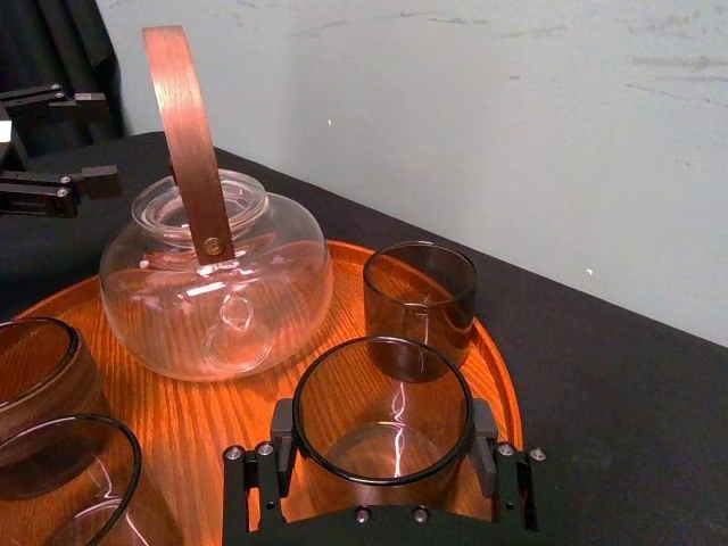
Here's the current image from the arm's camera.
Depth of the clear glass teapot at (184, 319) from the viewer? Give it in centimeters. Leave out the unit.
23.6

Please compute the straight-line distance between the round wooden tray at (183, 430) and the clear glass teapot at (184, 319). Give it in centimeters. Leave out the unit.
6.2

